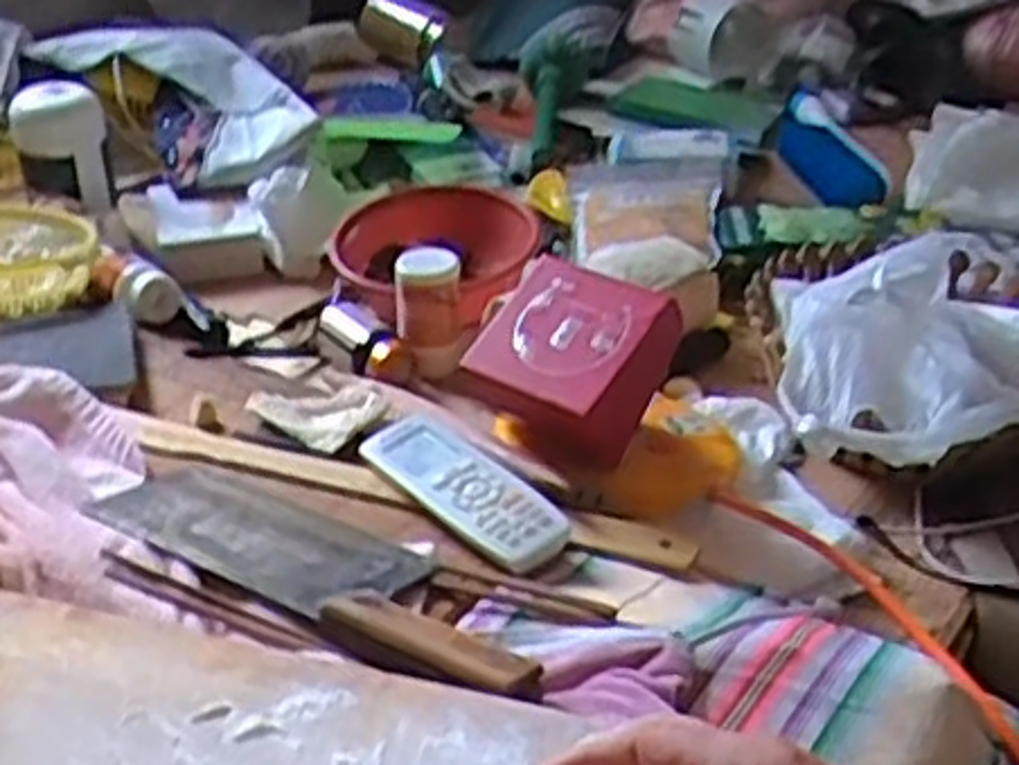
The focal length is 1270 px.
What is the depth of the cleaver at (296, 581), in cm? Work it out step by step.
Edges: (90, 501), (538, 693)
Actual span ≈ 26.8 cm
Span in pixels = √((538 − 90)² + (693 − 501)²) = 487 px
Depth = focal length × actual span ÷ span in pixels = 1270 × 26.8 ÷ 487 = 69.9 cm
